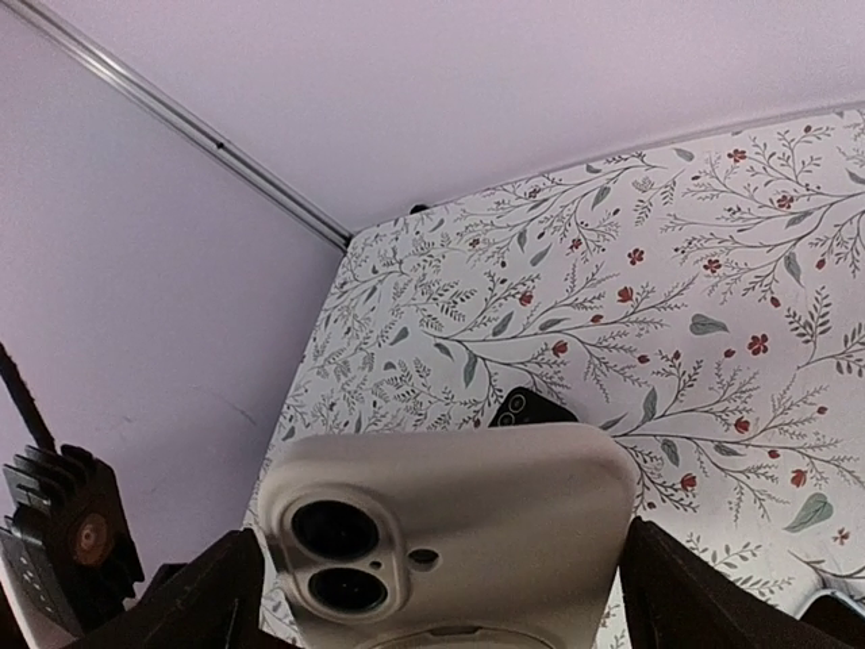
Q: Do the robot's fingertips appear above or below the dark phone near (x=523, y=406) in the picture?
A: Below.
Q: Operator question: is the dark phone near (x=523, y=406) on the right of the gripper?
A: Yes.
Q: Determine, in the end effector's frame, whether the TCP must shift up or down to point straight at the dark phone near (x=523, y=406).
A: down
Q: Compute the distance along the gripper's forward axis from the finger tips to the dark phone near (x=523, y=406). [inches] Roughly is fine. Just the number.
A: 10
